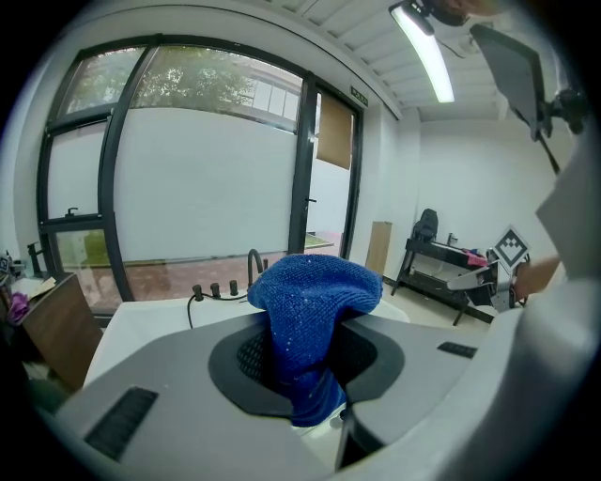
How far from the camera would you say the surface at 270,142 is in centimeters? 106.7 cm
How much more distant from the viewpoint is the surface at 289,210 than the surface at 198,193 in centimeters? 46.3 cm
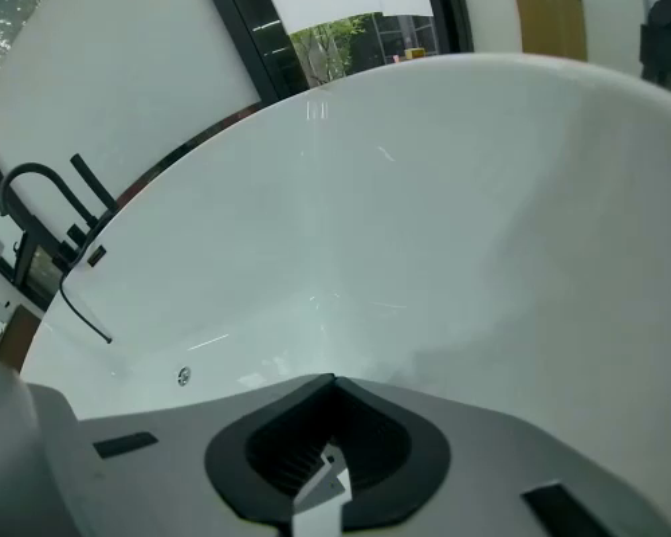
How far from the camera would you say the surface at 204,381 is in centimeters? 51.8 cm
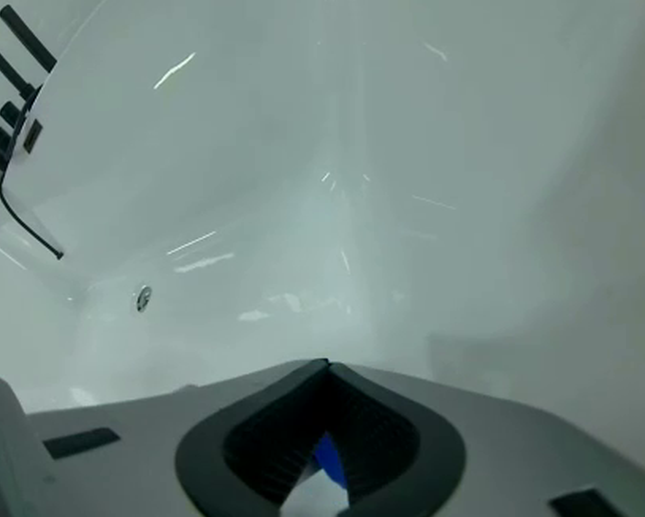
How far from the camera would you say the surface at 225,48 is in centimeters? 24.7 cm
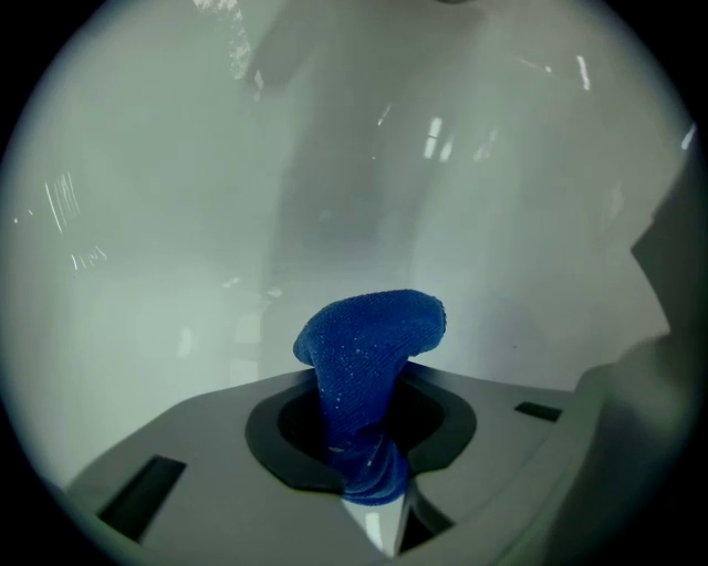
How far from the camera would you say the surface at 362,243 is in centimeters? 20.6 cm
